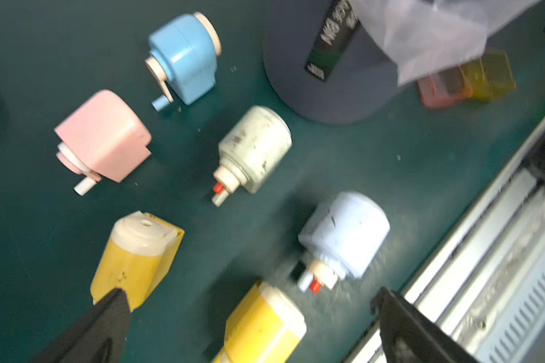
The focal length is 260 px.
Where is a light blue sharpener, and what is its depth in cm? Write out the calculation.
Position in the image: (185, 44)
Edges: (147, 66), (219, 55)
Span in pixels = √((219 − 147)² + (66 − 55)²) = 73 px
Physical span ≈ 8.0 cm
Distance from the camera = focal length × physical span / span in pixels = 260 × 8.0 / 73 = 28.5 cm
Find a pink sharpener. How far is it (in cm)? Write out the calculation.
Position in the image: (105, 137)
Edges: (70, 169), (135, 114)
Span in pixels = √((135 − 70)² + (169 − 114)²) = 85 px
Physical span ≈ 7.7 cm
Distance from the camera = focal length × physical span / span in pixels = 260 × 7.7 / 85 = 23.6 cm
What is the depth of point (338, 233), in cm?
23.3
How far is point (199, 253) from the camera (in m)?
0.296
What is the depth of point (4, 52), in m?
0.340
